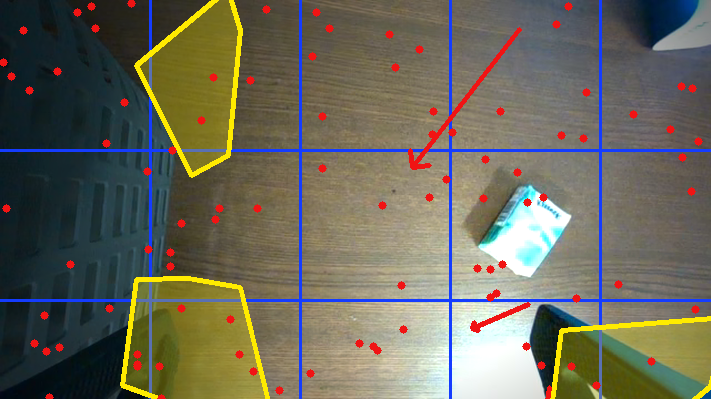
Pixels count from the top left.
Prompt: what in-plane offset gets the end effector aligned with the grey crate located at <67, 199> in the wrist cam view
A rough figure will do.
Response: left by 11 centimeters, then up by 1 centimeter

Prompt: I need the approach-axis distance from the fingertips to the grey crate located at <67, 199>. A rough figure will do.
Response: 5 centimeters

